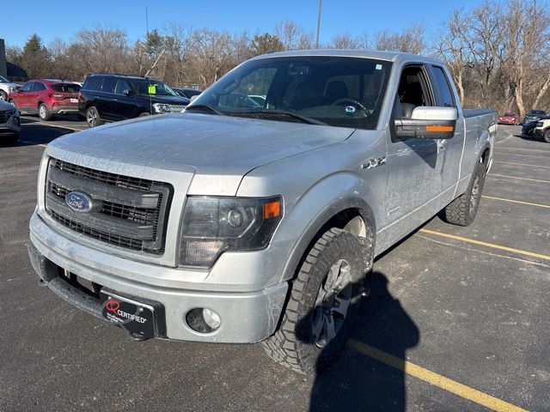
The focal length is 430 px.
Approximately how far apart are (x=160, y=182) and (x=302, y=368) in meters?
1.33

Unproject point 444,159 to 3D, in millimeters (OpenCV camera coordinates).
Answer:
(1670, -461, 4270)

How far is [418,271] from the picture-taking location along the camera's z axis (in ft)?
14.2

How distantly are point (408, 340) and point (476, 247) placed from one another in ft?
8.30

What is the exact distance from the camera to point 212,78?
50969 millimetres

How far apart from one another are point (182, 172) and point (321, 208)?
0.79 m

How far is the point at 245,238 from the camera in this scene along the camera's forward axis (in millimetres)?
2076

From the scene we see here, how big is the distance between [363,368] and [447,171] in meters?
2.48

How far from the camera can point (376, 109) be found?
3158mm

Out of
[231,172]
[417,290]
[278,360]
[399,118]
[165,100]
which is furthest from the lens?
[165,100]

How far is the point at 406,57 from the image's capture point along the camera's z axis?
367 cm

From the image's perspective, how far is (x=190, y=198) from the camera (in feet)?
6.75

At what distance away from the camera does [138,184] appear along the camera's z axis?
7.16 feet

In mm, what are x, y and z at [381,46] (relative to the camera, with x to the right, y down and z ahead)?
(11491, -17259, 46969)

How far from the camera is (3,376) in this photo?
255cm

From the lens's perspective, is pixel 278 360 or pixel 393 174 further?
pixel 393 174

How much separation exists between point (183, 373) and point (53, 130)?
14165 mm

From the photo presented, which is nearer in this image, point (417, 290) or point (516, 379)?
point (516, 379)

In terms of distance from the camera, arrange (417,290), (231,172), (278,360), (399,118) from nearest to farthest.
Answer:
(231,172), (278,360), (399,118), (417,290)

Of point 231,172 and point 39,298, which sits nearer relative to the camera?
point 231,172

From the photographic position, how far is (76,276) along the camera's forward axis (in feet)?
8.21

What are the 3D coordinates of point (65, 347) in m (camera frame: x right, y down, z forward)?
(-1.37, 0.93, 2.85)

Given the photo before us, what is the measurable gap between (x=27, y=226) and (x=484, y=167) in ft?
19.4
